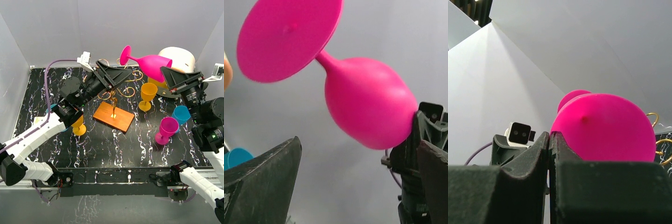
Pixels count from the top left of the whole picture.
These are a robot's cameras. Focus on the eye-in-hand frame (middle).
Figure out the distance from the fingertips to the bowl located at column 237, row 158. Give it in metres. Tell me briefly. About 0.428 metres.
